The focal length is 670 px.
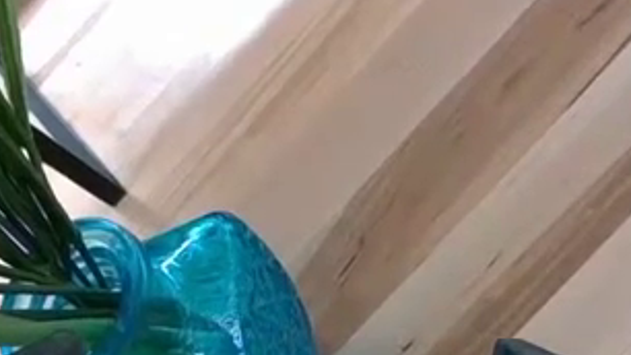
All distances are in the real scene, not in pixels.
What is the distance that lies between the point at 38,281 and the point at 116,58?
25.8cm

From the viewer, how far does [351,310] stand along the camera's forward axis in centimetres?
26.2

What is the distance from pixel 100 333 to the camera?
164 mm

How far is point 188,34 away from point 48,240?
9.42 inches

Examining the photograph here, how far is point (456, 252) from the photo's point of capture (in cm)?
25.8

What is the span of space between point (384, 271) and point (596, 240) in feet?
0.246

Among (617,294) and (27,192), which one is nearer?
(27,192)

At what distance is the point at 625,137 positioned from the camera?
254 mm

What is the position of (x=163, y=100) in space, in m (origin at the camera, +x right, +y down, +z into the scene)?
(-0.082, -0.041, 0.357)

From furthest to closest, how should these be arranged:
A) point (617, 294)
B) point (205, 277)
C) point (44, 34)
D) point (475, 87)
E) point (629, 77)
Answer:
point (44, 34), point (475, 87), point (629, 77), point (617, 294), point (205, 277)

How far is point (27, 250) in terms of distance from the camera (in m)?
0.153

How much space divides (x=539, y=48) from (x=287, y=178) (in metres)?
0.115

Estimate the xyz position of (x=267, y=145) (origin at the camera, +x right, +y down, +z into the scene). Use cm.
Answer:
(-2.3, -1.4, 31.6)

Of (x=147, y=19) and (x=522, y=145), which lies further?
(x=147, y=19)

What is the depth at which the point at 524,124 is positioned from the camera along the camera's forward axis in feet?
0.891

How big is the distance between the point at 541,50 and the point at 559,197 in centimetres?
6.5

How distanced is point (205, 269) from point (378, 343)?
93mm

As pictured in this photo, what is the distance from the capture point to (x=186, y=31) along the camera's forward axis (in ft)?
1.228

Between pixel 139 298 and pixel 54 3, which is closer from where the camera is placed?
pixel 139 298

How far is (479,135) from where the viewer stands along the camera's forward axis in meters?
0.277

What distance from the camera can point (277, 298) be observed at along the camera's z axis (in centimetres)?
20.8

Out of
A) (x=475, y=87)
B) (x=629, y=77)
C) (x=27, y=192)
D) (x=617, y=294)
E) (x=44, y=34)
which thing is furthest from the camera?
(x=44, y=34)

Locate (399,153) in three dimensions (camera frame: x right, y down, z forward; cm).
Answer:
(3.4, -0.9, 28.7)
